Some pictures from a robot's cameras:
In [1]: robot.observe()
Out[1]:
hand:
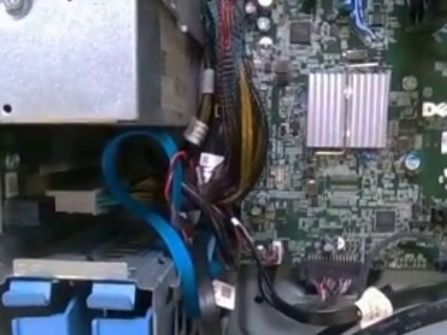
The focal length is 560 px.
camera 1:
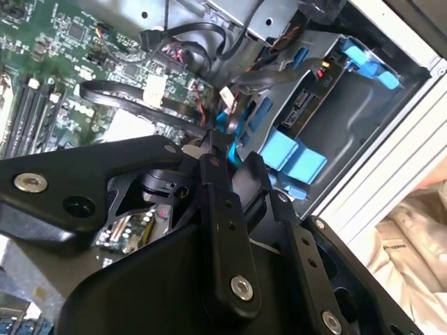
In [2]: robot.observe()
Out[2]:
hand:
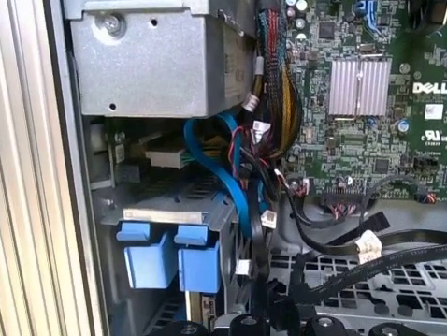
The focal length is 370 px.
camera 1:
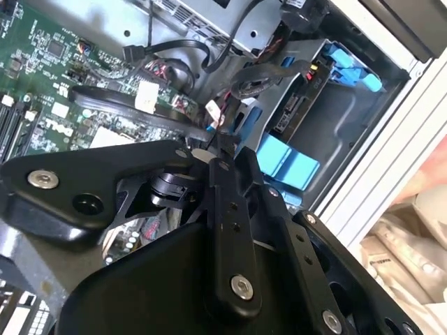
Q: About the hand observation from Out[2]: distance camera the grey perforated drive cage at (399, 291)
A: 27.6 cm
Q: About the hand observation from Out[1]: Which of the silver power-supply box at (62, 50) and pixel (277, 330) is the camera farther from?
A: pixel (277, 330)
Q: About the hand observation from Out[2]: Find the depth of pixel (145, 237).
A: 19.6 cm
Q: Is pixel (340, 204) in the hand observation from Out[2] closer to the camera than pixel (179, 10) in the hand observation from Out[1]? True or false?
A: false
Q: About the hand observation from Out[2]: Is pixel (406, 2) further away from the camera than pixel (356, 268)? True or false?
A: true
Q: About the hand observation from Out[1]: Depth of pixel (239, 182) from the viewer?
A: 26.8 cm
